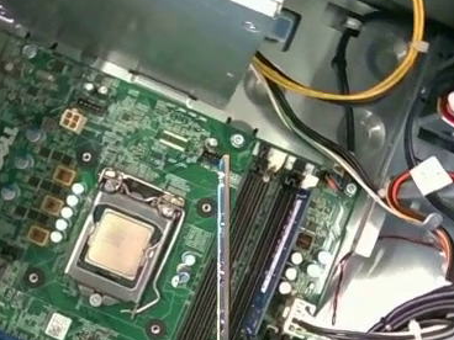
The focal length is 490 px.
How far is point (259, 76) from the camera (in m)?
0.28
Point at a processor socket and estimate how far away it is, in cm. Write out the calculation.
Location: (135, 221)
Opposite edges: (103, 297), (147, 184)
Size in pixels = sqrt((147 - 103)**2 + (297 - 184)**2) = 121 px
True size ~ 6.8 cm
Depth = focal length * true size / size in pixels = 490 * 6.8 / 121 = 27.5 cm
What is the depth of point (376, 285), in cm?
30.1
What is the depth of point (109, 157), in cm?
28.3
